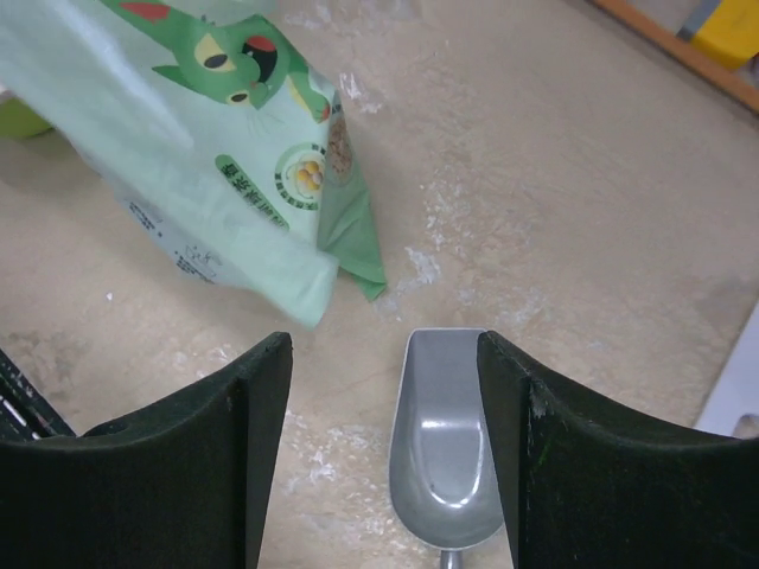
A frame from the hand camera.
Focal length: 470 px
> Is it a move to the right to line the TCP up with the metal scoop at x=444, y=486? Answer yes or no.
Yes
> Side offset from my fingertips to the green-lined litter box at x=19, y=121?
Left 29.0 centimetres
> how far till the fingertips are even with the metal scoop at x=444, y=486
Approximately 1.7 centimetres
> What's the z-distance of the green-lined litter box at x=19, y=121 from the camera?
Approximately 36.5 centimetres
